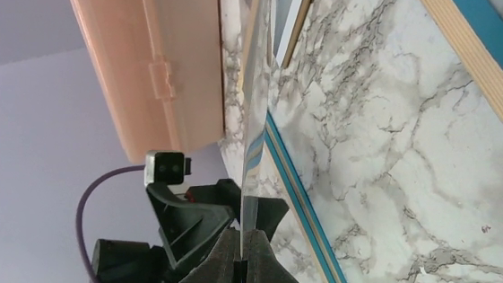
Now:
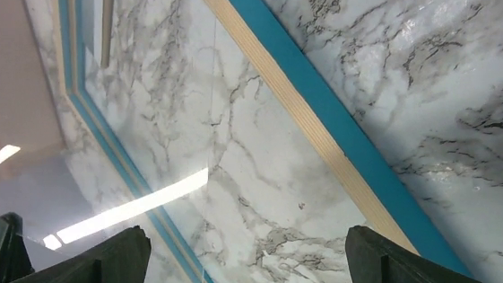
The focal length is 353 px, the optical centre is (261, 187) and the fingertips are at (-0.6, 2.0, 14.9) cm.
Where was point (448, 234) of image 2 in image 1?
out of view
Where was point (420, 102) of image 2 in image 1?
out of view
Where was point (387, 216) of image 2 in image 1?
out of view
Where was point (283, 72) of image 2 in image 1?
out of view
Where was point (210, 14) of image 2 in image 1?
[419, 21]
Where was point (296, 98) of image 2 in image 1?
out of view
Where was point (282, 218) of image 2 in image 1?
[455, 238]
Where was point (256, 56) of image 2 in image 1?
[476, 62]
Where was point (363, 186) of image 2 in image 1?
out of view
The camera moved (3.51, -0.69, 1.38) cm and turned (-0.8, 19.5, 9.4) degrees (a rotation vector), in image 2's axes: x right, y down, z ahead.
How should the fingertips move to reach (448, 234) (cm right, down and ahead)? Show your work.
Same point in image 1: out of view, so can't triangulate
Depth by eye ≈ 17.2 cm
Right of the camera = (x - centre x) * depth / focal length = (448 - 261) * 17.2 / 353 = 9.1 cm
Down from the camera = (y - centre y) * depth / focal length = (234 - 187) * 17.2 / 353 = 2.3 cm
From the fingertips = (right, down, depth) - fingertips = (9.1, 2.3, 17.2) - (-0.6, 2.0, 14.9) = (9.7, 0.3, 2.3) cm
Between the fingers? no
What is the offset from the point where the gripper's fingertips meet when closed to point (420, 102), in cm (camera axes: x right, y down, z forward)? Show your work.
Same point in image 1: out of view, so can't triangulate
Depth by eye ≈ 15.3 cm
Right of the camera = (x - centre x) * depth / focal length = (420 - 261) * 15.3 / 353 = 6.9 cm
Down from the camera = (y - centre y) * depth / focal length = (102 - 187) * 15.3 / 353 = -3.7 cm
From the fingertips = (right, down, depth) - fingertips = (6.9, -3.7, 15.3) - (-0.6, 2.0, 14.9) = (7.5, -5.7, 0.4) cm
Between the fingers? no
